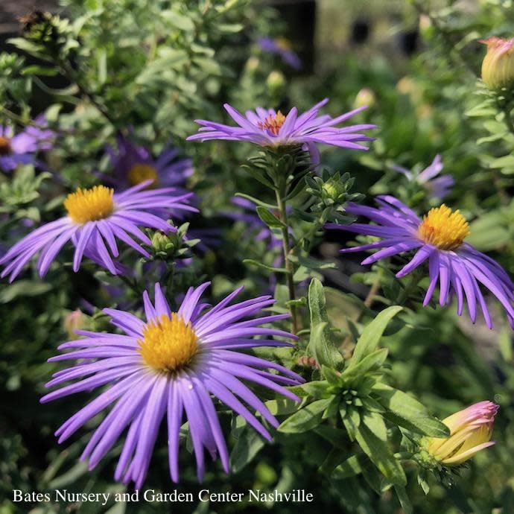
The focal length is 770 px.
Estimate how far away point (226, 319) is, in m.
0.12
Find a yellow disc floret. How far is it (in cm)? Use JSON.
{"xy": [168, 343], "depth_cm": 11.7}
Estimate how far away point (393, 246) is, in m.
0.13
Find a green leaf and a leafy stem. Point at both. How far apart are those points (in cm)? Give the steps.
Green leaf: pixel (321, 329), depth: about 11.5 cm
Leafy stem: pixel (287, 250), depth: about 13.4 cm
Offset in the image plane: about 1.3 cm
Depth offset = 13.4 - 11.5 = 1.9 cm
Total distance = sqrt(offset in the image plane^2 + depth offset^2) = sqrt(1.3^2 + 1.9^2) = 2.3 cm
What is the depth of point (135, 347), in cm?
12.2
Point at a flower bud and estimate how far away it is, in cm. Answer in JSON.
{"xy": [462, 435], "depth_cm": 11.8}
